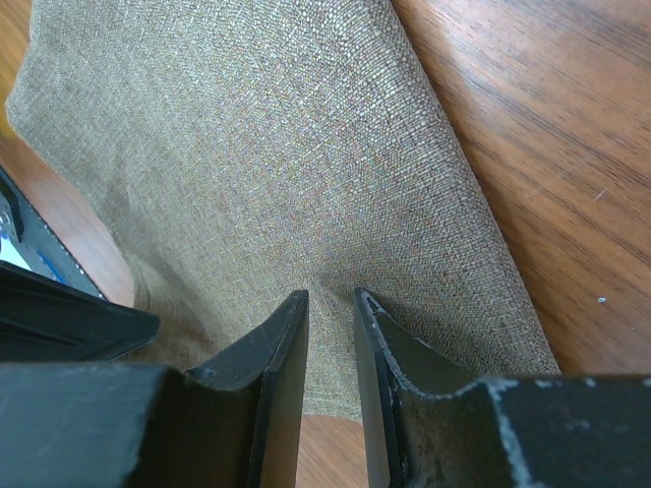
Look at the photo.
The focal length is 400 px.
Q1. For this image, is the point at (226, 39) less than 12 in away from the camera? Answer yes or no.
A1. yes

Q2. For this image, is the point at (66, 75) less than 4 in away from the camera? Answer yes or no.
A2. no

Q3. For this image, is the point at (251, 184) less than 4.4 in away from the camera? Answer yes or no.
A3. no

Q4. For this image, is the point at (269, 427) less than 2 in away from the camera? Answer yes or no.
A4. no

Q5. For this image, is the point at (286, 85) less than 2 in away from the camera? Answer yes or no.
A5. no

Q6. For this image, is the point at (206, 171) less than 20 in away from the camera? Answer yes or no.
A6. yes

